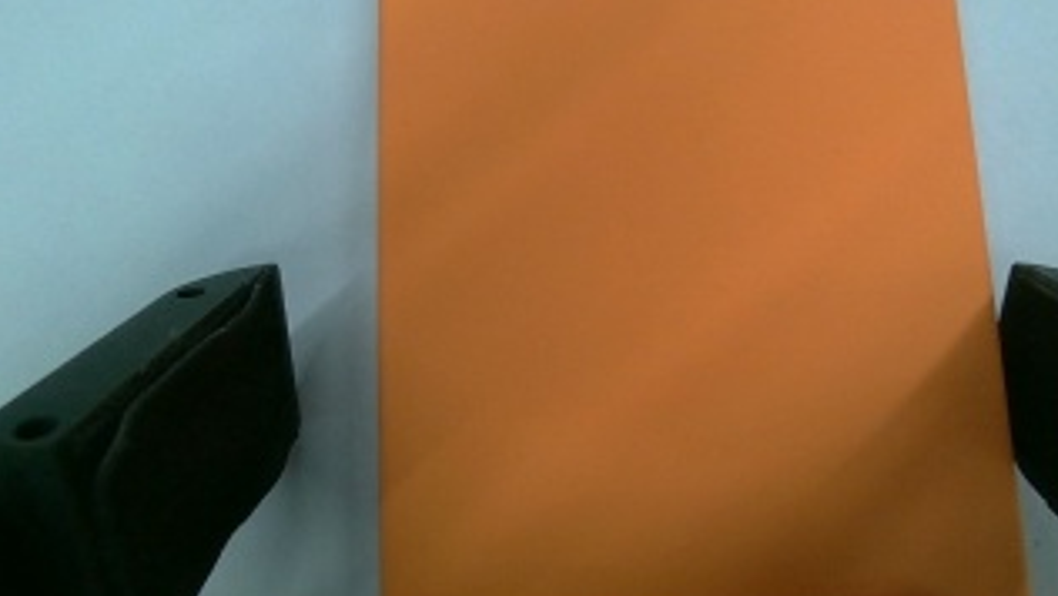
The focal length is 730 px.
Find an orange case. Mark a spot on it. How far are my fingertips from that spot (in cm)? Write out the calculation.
Where the fingertips would meet: at (654, 339), depth ≈ 11.4 cm
Orange case: at (698, 483), depth ≈ 7.8 cm
Ahead = object depth − fingertip depth = 7.8 − 11.4 = -3.6 cm
Right of the fingertips ≈ 0.2 cm
Down from the fingertips ≈ 1.3 cm
Distance = √(ahead² + right² + down²) = √((-3.6)² + 0.2² + 1.3²) = 3.8 cm
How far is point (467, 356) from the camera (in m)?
0.080
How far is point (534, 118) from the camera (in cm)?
8.4
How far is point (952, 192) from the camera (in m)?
0.083
